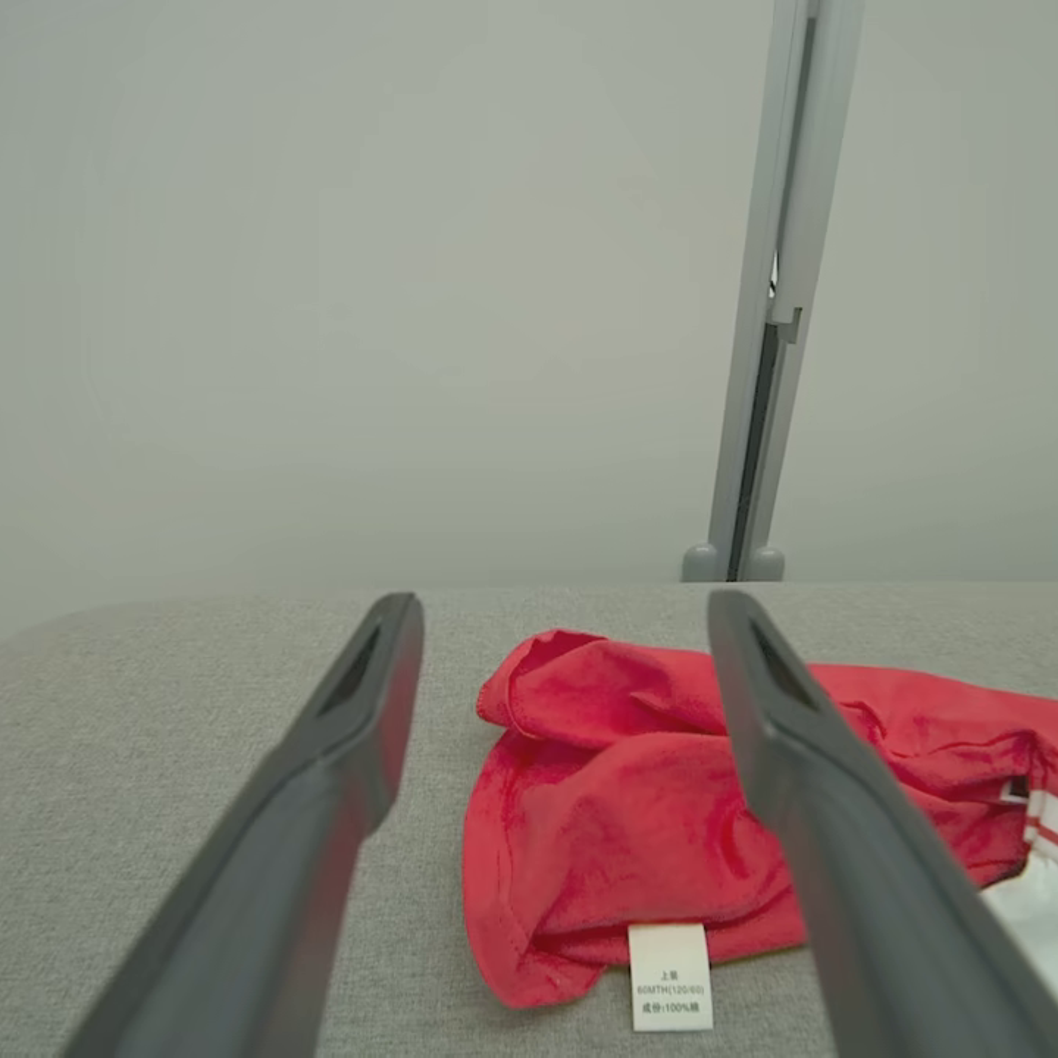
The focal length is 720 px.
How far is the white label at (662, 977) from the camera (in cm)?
23.1
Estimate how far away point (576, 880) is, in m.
0.23
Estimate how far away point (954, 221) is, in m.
0.67
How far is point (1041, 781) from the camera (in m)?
0.25
